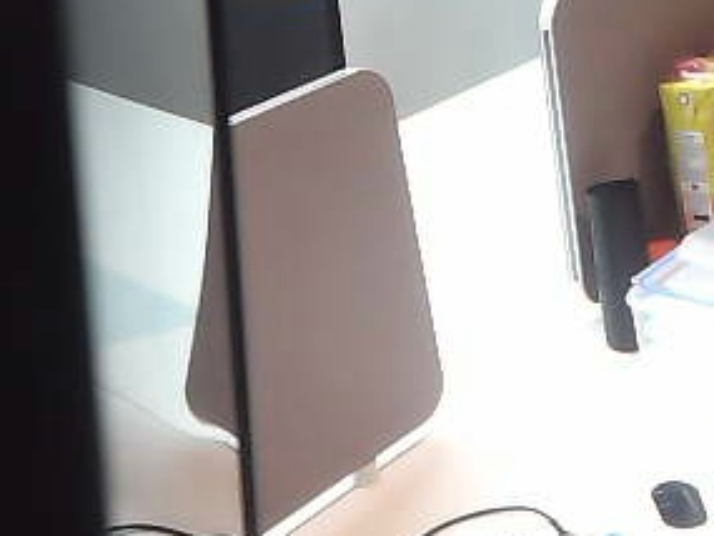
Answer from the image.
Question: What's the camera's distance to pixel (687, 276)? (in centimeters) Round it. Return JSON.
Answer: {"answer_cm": 97}

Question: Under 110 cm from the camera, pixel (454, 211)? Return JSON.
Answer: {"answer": false}

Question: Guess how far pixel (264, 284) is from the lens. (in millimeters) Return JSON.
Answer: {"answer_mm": 852}

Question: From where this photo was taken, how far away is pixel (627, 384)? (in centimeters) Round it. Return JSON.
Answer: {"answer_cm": 105}

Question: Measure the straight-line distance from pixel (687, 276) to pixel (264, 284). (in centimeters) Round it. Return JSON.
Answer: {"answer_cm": 36}

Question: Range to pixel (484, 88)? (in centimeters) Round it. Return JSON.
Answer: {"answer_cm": 204}

